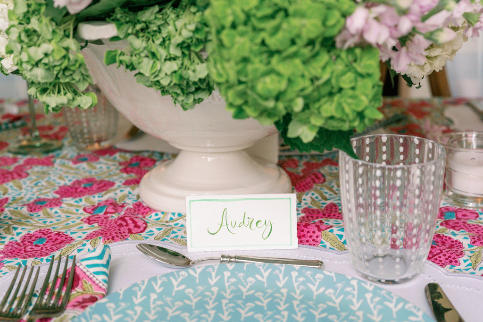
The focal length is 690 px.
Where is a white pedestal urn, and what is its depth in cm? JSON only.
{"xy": [194, 140], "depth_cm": 62.4}
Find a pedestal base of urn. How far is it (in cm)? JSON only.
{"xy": [210, 178], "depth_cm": 65.4}
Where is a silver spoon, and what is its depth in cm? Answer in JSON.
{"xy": [187, 262], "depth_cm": 55.1}
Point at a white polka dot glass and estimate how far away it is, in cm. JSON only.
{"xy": [391, 204], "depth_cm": 50.1}
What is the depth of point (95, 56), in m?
0.578
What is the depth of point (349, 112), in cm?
45.0
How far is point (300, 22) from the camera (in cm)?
42.8
